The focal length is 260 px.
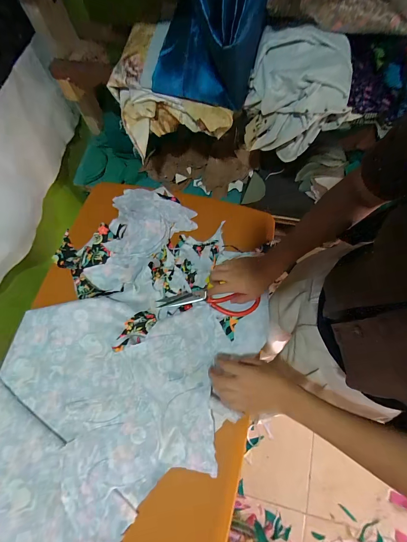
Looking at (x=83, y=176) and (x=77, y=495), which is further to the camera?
(x=83, y=176)

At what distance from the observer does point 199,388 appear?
0.455 m

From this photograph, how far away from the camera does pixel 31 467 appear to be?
0.441 meters

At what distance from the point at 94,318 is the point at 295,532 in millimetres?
1107

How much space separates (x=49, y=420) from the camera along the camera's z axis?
470 millimetres

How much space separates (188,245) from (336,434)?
0.427 metres

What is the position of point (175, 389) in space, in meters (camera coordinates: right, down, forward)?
(-0.050, 0.213, 0.462)

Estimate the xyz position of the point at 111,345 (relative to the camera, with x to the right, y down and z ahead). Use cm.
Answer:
(-18.5, 15.1, 51.8)

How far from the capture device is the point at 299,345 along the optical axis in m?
0.514

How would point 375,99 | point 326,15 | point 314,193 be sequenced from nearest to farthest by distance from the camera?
point 326,15 → point 375,99 → point 314,193

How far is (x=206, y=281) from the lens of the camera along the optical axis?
557 millimetres

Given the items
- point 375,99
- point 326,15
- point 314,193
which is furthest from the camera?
point 314,193

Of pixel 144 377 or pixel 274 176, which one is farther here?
pixel 274 176

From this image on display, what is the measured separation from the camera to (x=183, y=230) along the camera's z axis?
609mm

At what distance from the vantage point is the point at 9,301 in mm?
716

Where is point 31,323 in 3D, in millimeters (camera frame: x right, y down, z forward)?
(-353, 108, 531)

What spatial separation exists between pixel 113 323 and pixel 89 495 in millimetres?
281

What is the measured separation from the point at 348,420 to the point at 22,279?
0.845 metres

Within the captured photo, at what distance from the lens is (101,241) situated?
57.6 cm

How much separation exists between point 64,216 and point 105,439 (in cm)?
74.0

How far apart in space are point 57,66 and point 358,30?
0.604 metres

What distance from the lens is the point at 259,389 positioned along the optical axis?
1.292 feet

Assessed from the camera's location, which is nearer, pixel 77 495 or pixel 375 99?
pixel 77 495
